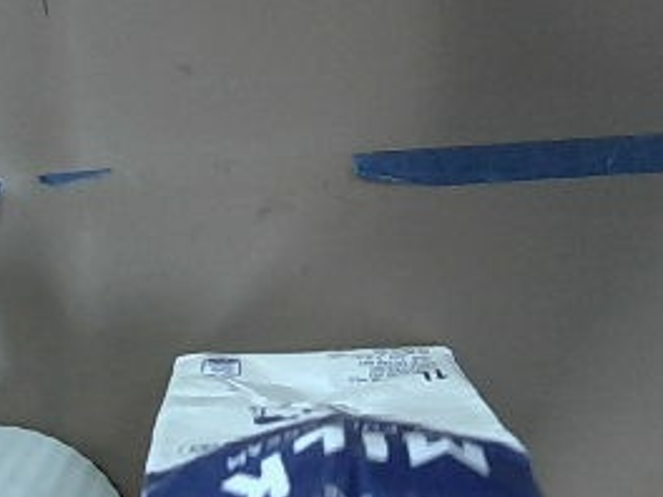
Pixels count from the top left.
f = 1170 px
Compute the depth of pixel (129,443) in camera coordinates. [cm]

31.3

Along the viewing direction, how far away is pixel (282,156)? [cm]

30.3

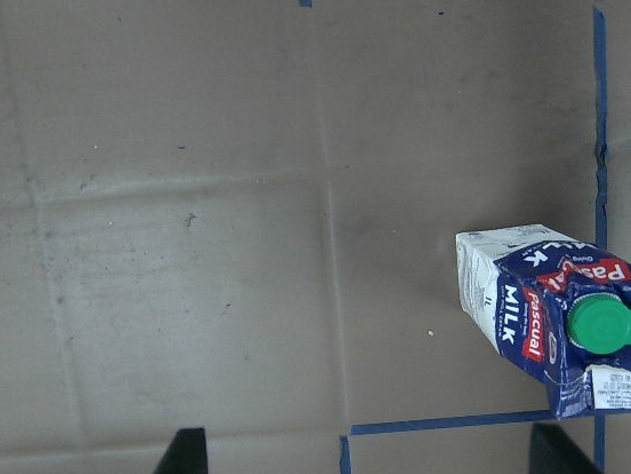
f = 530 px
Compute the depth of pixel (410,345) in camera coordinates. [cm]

47.4

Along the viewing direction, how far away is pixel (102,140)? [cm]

45.2

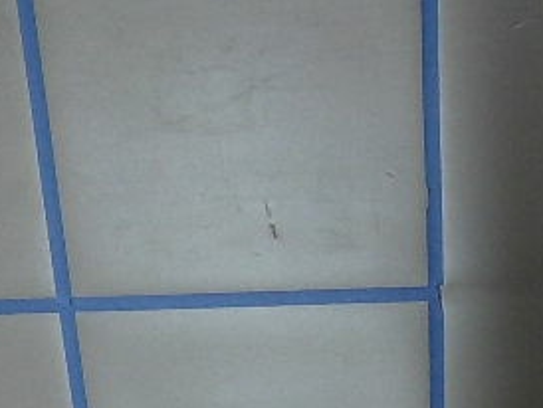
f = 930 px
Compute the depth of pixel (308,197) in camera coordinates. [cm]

58.3

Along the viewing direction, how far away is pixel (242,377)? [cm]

61.9

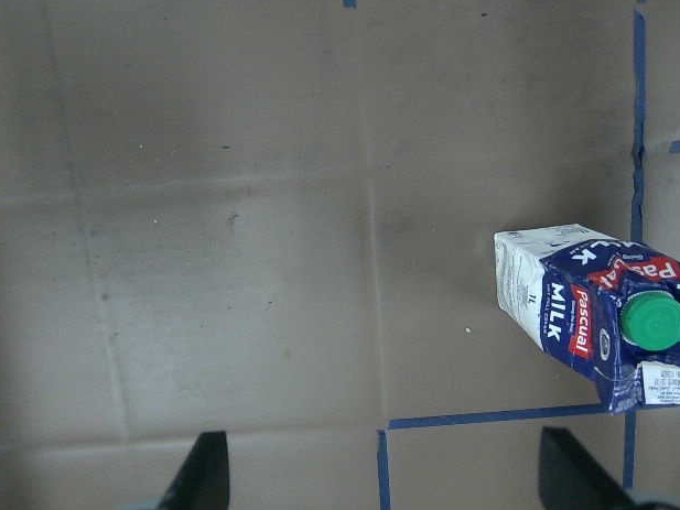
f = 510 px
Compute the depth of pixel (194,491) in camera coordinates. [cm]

11.5

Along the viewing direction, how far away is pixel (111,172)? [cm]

44.2

